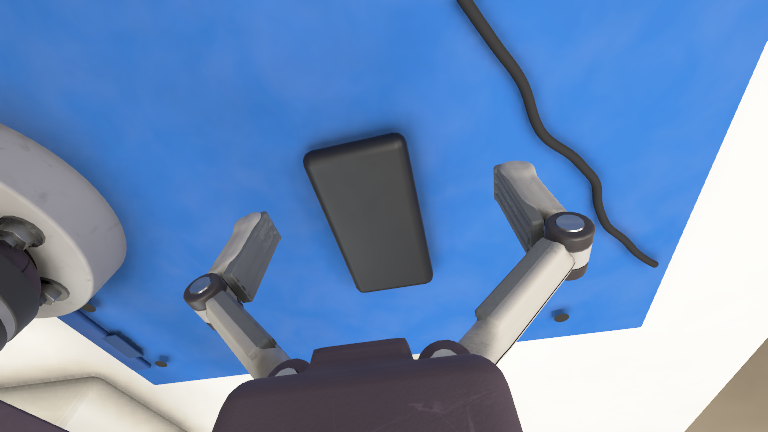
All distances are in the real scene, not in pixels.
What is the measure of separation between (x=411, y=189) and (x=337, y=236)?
68 millimetres

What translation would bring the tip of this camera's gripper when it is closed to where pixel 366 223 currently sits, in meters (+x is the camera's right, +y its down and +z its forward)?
(-0.011, 0.011, 0.099)

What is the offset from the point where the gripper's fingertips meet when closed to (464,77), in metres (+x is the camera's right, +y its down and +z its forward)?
(0.049, -0.075, 0.053)

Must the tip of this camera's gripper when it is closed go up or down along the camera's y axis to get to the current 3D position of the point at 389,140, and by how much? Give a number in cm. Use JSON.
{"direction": "up", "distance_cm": 4.1}

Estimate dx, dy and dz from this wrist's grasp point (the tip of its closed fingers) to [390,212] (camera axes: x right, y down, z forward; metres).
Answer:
(0.007, 0.003, 0.093)

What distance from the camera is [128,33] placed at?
17.0 centimetres

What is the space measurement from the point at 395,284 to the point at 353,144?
129mm

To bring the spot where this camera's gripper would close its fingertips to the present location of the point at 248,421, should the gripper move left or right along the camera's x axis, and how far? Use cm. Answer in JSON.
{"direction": "left", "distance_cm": 2.1}

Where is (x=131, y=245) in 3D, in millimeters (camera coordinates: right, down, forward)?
(-214, 25, 264)

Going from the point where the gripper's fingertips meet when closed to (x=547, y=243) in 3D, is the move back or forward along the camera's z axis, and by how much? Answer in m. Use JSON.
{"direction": "back", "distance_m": 0.047}

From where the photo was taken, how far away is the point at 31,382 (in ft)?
1.427

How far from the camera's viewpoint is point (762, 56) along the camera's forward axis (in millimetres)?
184

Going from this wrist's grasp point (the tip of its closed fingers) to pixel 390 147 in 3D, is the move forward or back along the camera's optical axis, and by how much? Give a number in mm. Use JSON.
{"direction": "forward", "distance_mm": 63}

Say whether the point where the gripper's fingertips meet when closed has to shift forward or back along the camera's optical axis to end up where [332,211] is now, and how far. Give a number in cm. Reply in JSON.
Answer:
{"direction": "forward", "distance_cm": 9.2}

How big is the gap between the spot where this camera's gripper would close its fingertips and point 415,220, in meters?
0.101

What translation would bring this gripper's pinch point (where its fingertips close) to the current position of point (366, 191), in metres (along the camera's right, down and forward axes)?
(-0.010, -0.011, 0.082)

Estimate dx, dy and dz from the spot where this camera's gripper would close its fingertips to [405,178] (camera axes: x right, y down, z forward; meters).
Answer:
(0.016, -0.019, 0.077)

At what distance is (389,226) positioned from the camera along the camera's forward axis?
0.230m

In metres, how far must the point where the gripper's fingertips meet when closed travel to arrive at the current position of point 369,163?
0.075

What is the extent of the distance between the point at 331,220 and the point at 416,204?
63mm
